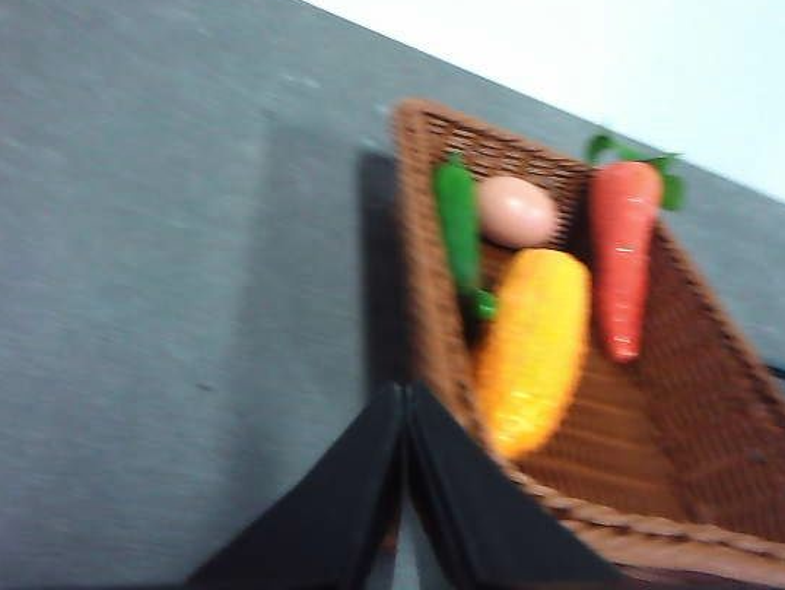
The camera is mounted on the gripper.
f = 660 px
If the image were rotated 180 degrees, which side of the green pepper located at x=454, y=184 would the carrot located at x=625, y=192 be on, right or left?
Answer: Left
From the camera's view, which way should the gripper move to get away from the corn: left or right?
Answer: Left
Mirror the photo across its vertical centre line. From the carrot, which way is the green pepper located at x=454, y=184 now, right or left?
Answer: Right
If this image were a map with north pointing down, which of the green pepper located at x=454, y=184 or the corn would lie further north?
Answer: The corn
Which side of the frame should the arm head for if it wants to touch the corn: left or right?
Answer: Right
Sweeping left in the camera image, does the gripper travel away from or toward the small pinkish egg located at x=515, y=209?
Answer: Away from
